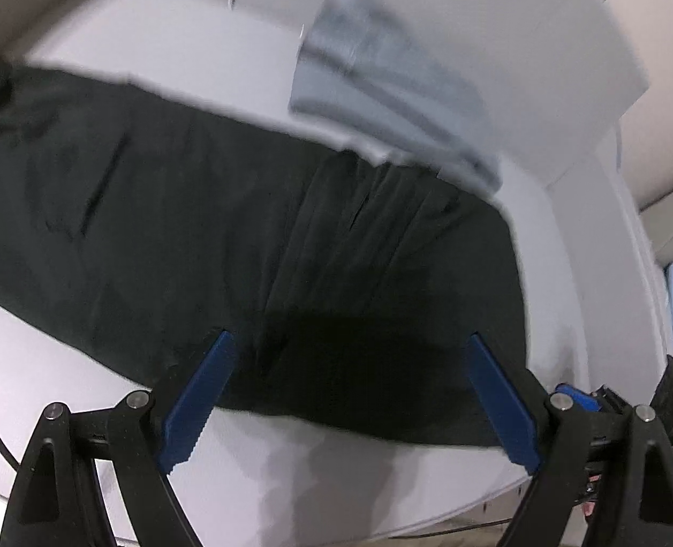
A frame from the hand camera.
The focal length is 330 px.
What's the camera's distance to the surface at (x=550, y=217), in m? approximately 0.722 m
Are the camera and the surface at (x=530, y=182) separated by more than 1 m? nope
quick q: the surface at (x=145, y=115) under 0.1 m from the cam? nope
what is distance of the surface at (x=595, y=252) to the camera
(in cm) approximately 61.5 cm
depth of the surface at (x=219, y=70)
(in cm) approximately 36.3 cm
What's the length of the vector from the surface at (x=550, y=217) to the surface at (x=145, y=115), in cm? approximately 87.9 cm
